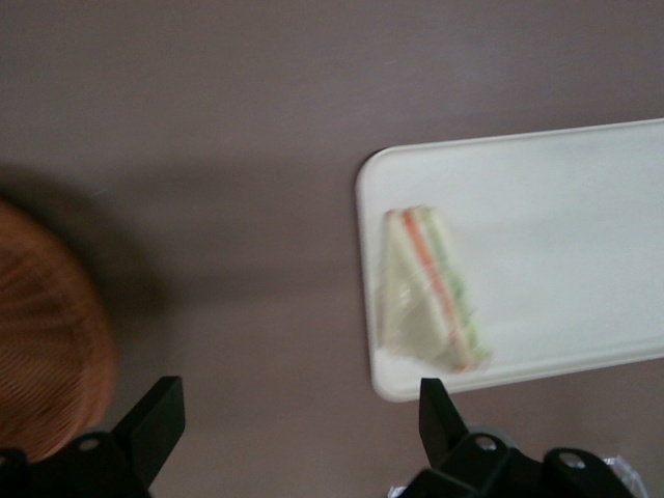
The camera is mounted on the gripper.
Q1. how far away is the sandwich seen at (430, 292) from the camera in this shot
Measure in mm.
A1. 394 millimetres

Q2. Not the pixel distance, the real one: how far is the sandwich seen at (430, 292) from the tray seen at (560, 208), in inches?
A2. 6.1 inches

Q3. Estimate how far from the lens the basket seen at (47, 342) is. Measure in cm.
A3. 35.5 centimetres

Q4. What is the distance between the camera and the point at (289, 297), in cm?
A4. 39.5 centimetres

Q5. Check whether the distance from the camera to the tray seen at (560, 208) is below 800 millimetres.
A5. yep

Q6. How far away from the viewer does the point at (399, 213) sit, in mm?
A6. 376 millimetres

